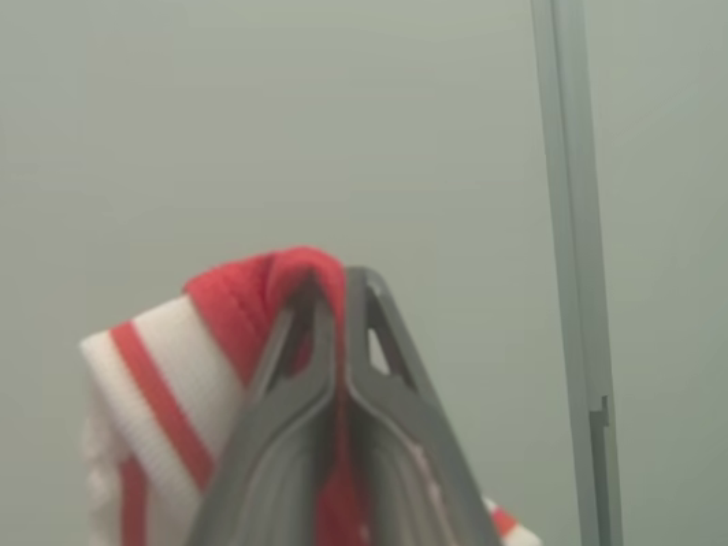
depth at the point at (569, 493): 74 cm
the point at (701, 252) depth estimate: 81 cm
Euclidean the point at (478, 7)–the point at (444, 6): 4 cm
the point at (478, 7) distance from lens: 66 cm
